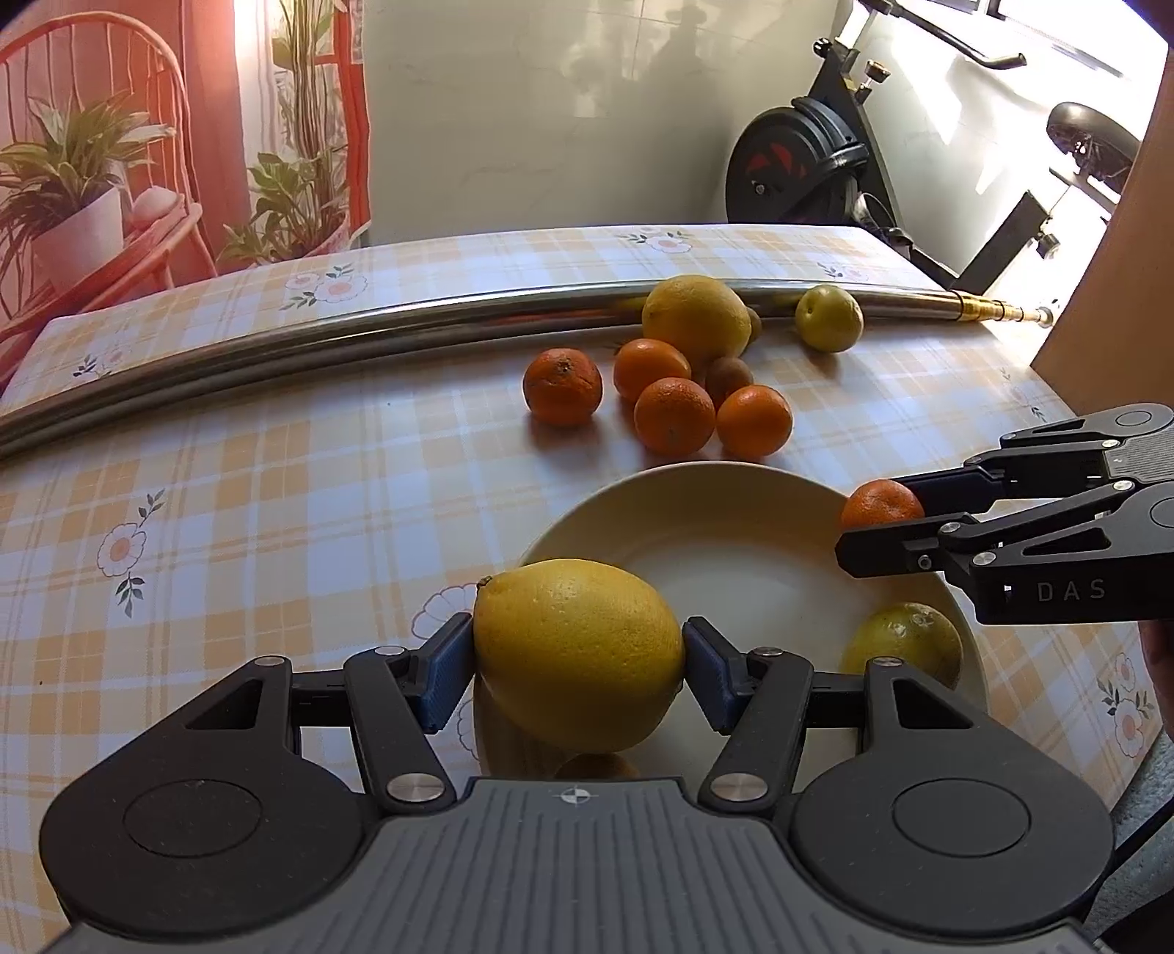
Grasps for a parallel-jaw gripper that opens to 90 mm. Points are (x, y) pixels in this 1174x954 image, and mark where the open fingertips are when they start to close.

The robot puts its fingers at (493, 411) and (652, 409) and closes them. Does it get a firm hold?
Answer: No

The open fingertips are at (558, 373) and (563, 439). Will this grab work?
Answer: Yes

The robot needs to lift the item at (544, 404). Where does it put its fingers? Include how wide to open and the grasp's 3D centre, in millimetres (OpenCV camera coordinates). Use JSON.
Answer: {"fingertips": [[497, 418], [623, 395]], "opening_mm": 65, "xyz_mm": [-7, -44, 266]}

